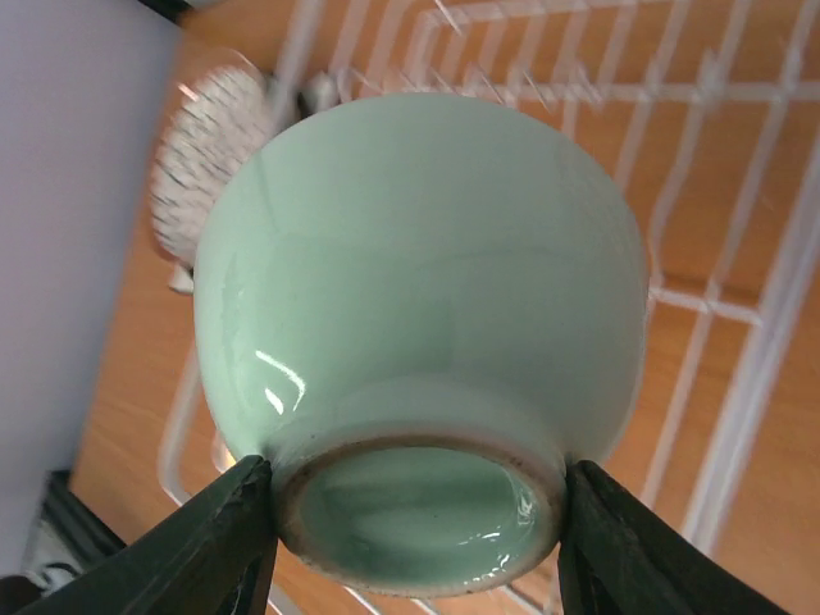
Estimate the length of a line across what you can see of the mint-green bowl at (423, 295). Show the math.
True size: about 9.3 cm
Edge pixels: (197, 346), (643, 346)
Size in the image = 643 - 197 = 446 px
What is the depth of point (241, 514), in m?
0.076
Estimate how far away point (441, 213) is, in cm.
9.0
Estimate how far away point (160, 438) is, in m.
0.567
